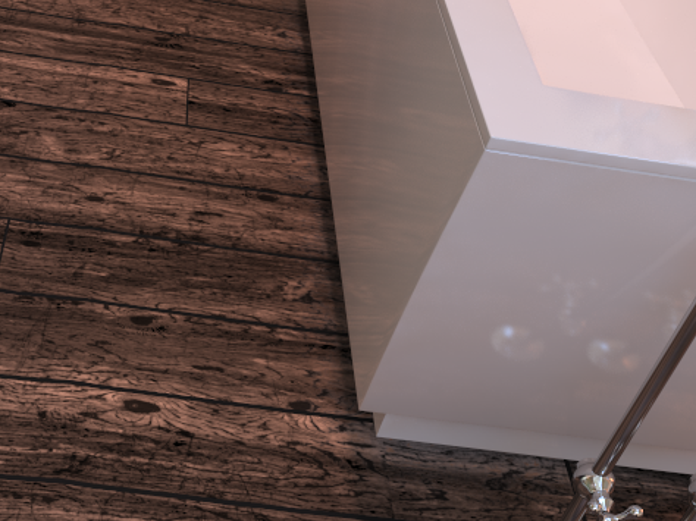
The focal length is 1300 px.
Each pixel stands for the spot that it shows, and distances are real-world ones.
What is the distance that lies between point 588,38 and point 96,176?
1.01 meters

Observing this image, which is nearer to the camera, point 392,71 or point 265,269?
point 392,71

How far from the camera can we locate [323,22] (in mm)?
2627

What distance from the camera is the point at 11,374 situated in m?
1.89

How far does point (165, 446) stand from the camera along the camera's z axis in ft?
6.06

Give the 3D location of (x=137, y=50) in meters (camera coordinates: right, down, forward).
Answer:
(-0.46, -0.46, 2.83)

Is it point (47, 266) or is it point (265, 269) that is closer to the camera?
point (47, 266)

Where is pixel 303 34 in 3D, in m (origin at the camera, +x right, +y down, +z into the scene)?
(-0.11, -0.53, 3.08)

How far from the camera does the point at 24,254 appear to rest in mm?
2130

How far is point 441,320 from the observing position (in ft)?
5.36

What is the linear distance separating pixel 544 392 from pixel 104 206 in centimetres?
90

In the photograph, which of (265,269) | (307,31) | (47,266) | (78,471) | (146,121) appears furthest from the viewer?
(307,31)

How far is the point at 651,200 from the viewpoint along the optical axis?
57.0 inches

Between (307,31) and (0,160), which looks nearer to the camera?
(0,160)

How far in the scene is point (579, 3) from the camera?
2.78 meters

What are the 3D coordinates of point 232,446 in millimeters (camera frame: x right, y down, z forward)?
(-168, 271, 1883)

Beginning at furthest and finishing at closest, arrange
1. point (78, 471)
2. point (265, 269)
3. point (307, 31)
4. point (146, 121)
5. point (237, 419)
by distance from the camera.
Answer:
point (307, 31) > point (146, 121) > point (265, 269) > point (237, 419) > point (78, 471)

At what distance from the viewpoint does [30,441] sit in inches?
70.5

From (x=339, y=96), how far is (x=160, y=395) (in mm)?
673

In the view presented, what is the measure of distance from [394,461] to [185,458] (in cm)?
32

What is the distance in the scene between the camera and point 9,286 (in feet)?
6.74

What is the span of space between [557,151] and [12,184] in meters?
1.22

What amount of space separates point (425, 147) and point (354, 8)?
70cm
